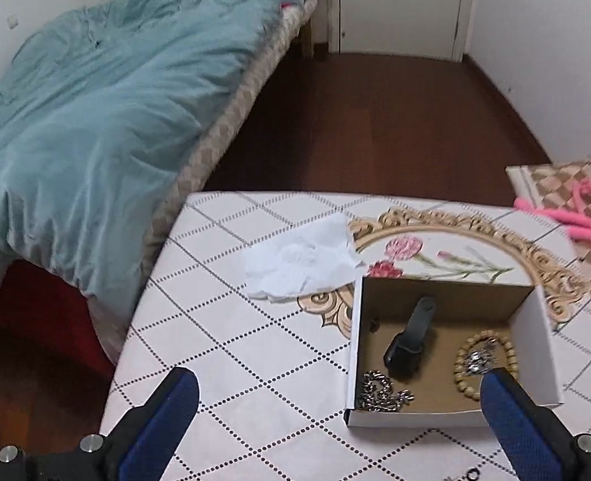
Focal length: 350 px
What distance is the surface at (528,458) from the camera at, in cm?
~6.1 centimeters

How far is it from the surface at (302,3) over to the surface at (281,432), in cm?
~172.8 centimeters

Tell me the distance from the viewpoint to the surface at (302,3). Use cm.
~139.3 centimeters

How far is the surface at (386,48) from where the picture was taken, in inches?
~79.9 inches

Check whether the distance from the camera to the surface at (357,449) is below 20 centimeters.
no

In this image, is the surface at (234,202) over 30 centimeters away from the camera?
yes

